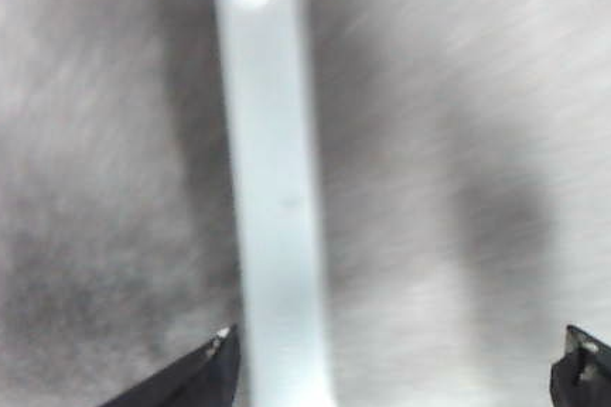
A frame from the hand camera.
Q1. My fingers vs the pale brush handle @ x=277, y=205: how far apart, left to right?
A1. Left 3.1 cm

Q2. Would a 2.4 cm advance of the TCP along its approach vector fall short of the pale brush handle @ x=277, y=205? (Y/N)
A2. Y

